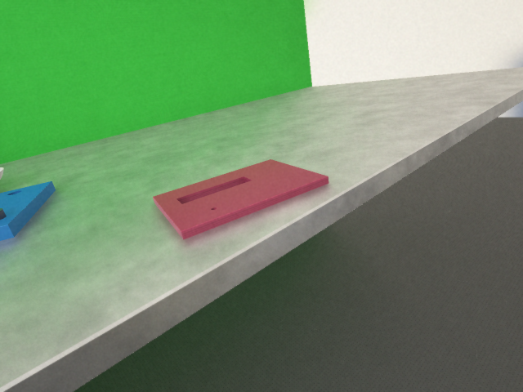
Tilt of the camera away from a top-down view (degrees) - 68°
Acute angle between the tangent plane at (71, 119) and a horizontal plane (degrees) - 90°
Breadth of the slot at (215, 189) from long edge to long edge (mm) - 24 mm
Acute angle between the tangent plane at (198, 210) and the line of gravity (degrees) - 90°
